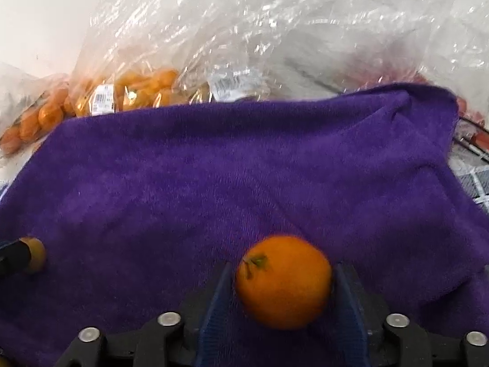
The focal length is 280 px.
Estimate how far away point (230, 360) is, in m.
0.112
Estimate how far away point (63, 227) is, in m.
0.161
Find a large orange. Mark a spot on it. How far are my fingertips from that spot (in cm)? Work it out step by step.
Where the fingertips would meet: pixel (285, 273), depth ≈ 12.9 cm
Large orange: pixel (284, 275), depth ≈ 9.6 cm
Forward = object depth - fingertip depth = 9.6 - 12.9 = -3.3 cm
Right of the fingertips ≈ -0.1 cm
Down from the fingertips ≈ -0.9 cm
Straight-line distance = √(forward² + right² + down²) = √((-3.3)² + (-0.1)² + (-0.9)²) = 3.4 cm
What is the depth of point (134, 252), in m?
0.152
